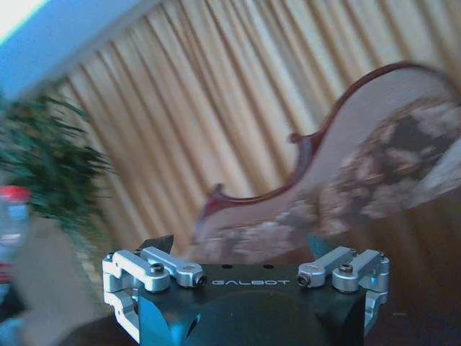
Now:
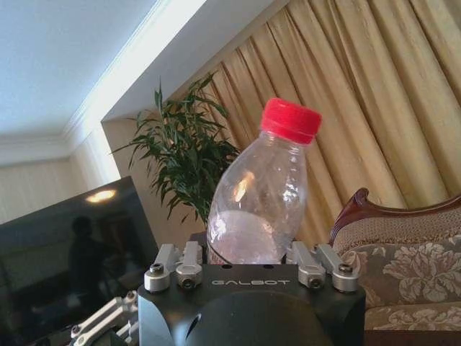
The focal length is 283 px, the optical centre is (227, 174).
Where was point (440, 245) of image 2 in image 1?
[275, 222]
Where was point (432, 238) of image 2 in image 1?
[269, 217]
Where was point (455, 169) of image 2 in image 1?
[287, 163]
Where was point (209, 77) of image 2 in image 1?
[66, 79]
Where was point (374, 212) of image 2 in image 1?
[228, 203]
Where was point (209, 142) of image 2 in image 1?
[70, 148]
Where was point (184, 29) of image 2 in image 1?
[25, 22]
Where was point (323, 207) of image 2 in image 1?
[193, 205]
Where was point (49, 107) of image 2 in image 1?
out of view
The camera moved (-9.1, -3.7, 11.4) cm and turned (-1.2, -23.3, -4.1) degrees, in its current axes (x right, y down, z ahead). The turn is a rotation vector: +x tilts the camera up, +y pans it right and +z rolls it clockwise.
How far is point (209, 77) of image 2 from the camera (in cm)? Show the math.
In image 1: (66, 79)
Lens distortion: small
With the camera's turn undone = (66, 79) rotated by (1.2, 23.3, 4.1) degrees = (201, 78)
Shift in x = 201 - 209 = -8 px, too small to triangulate
Estimated depth ≈ 201.3 cm
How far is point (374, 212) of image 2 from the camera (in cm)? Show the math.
In image 1: (228, 203)
Lens distortion: small
With the camera's turn undone = (228, 203) rotated by (1.2, 23.3, 4.1) degrees = (348, 204)
Shift in x = 348 - 374 = -26 px
Pixels from centre = 348 - 227 = 121 px
Depth = (focal length · move right - pixels from centre · move ahead) / shift = (283 · (-9.1) - 121 · 11.4) / (-26) = (-2575.3 - 1379.4) / (-26) = -3954.7 / (-26) = 152.1 cm
